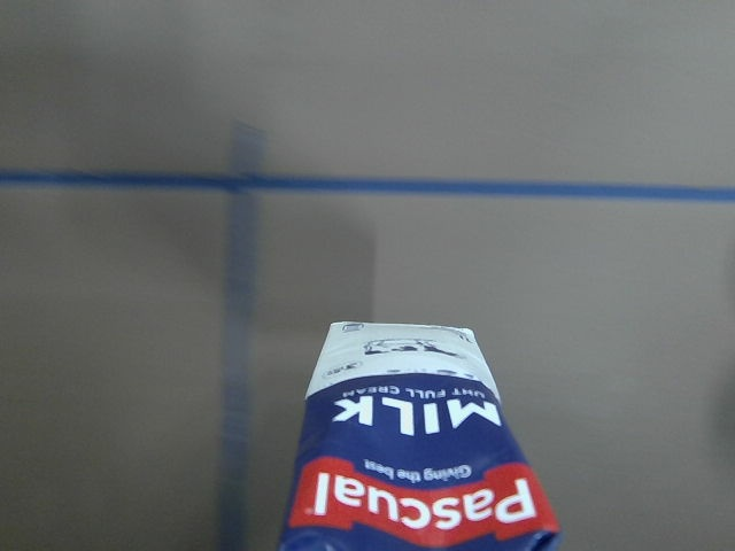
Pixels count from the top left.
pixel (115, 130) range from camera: 14.0 inches
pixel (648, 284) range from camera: 14.6 inches
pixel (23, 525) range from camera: 15.2 inches
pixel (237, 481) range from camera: 15.2 inches
